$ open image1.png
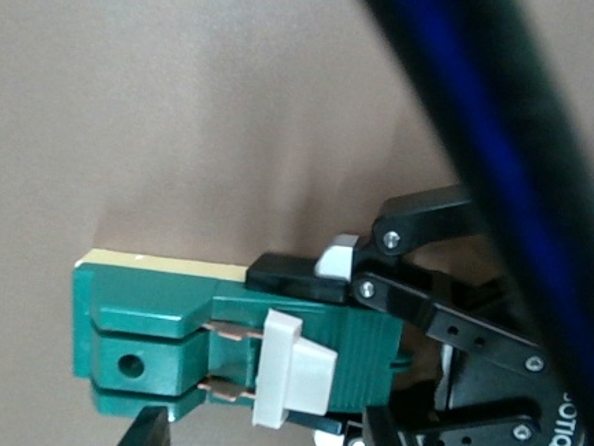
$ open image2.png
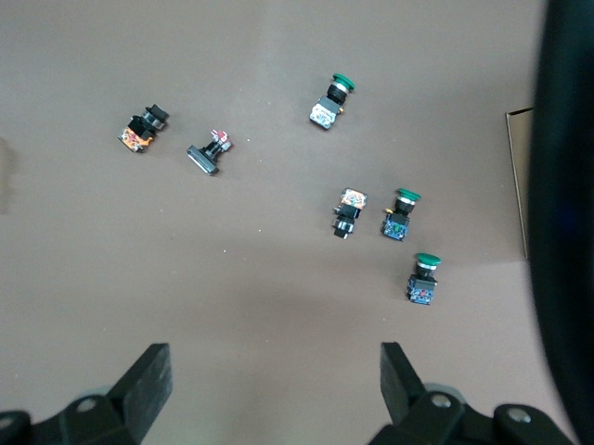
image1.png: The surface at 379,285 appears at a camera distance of 6.8 inches.
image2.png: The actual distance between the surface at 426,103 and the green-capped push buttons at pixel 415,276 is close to 10.9 inches.
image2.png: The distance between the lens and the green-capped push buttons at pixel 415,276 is 22.8 inches.
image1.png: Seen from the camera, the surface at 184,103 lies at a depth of 7.6 inches.
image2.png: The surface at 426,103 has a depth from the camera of 22.1 inches.
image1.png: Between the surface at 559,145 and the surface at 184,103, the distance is 5.1 inches.
